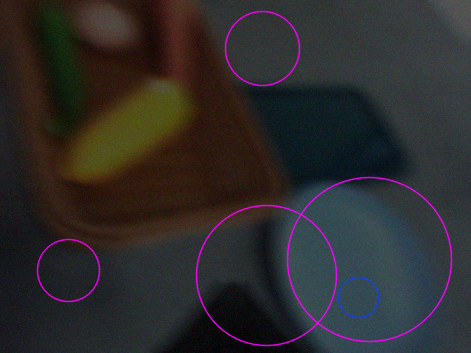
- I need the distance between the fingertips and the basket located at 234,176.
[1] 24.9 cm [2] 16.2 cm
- 1
